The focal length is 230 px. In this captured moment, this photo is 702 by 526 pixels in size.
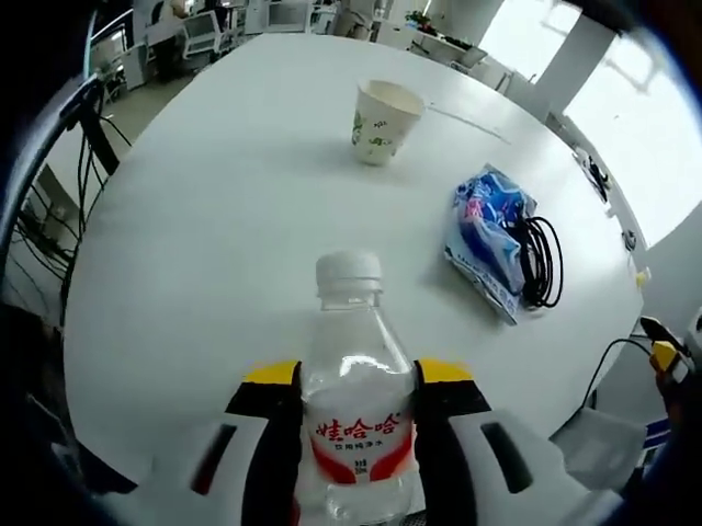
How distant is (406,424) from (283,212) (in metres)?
0.184

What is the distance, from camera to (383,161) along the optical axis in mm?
239

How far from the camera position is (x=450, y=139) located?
0.322 m

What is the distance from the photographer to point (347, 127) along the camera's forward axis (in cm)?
26.9

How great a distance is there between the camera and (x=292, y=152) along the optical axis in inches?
8.97

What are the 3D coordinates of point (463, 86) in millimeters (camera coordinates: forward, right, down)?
(557, 358, -594)

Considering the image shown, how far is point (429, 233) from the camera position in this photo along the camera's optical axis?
222mm

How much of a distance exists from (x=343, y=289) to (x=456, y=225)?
0.171 meters

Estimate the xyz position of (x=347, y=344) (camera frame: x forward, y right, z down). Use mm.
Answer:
(81, -4, 31)

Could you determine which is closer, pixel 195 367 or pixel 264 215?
pixel 195 367

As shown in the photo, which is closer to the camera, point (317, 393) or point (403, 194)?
point (317, 393)

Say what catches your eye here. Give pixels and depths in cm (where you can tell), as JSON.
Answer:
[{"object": "paper cup", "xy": [384, 118], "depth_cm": 18.1}, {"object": "clear water bottle", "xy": [354, 389]}, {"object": "blue snack packet", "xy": [490, 235], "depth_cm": 19.3}, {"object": "white table", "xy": [208, 240], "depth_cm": 16.8}, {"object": "coiled black cable", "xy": [541, 259]}]

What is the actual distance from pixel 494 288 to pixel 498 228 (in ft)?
0.187

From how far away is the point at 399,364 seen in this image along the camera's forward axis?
0.082m

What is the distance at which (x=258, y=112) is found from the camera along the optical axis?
0.251 meters

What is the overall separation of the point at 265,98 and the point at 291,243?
0.877 ft

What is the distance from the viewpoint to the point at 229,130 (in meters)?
0.226
